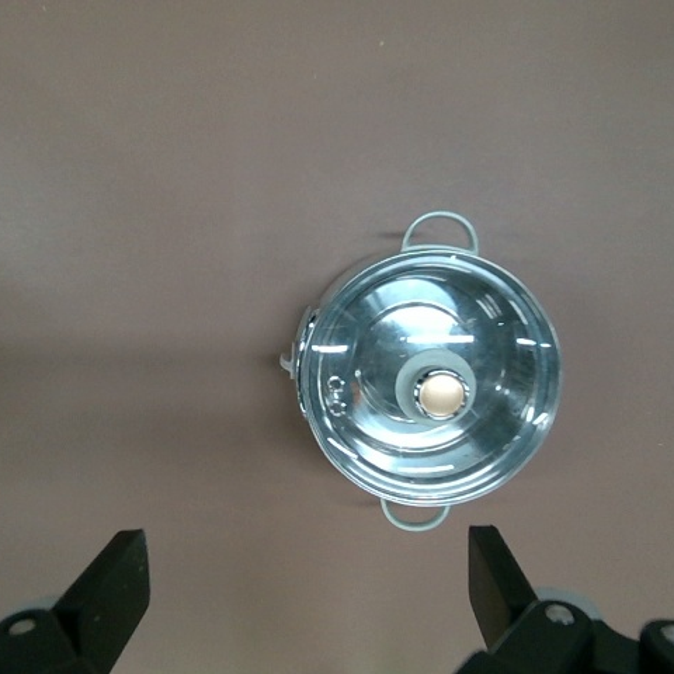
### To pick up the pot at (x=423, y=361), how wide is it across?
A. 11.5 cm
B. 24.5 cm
B

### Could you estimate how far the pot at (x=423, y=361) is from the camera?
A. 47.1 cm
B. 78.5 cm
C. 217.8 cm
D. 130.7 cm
A

